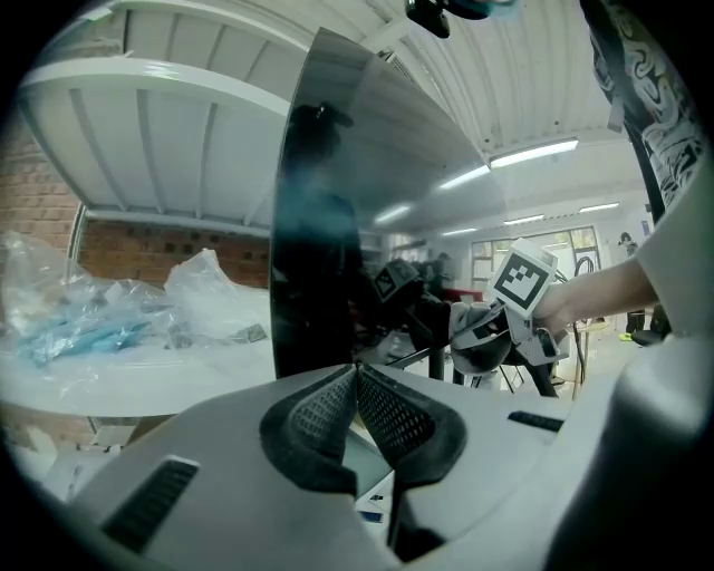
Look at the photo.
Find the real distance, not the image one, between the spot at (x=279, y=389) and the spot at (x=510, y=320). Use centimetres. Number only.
28.0
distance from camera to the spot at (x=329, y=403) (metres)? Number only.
0.080
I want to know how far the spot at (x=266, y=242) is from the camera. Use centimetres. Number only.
82.2
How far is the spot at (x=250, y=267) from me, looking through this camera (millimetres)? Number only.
768
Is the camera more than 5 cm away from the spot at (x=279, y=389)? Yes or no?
Yes
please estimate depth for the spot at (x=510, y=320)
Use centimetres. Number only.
18.6
